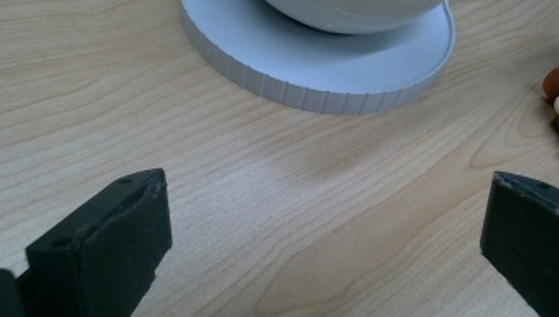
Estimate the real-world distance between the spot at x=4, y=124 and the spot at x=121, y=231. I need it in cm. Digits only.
11.9

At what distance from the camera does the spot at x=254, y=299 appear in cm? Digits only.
13.0

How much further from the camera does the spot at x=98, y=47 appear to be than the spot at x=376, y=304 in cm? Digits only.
4.7

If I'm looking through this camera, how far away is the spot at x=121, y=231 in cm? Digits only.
7.2

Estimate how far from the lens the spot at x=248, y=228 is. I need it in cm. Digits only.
14.5

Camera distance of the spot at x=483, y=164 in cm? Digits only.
18.2

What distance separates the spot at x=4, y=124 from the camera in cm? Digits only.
15.2

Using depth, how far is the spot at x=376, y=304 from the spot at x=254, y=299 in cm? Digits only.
4.7

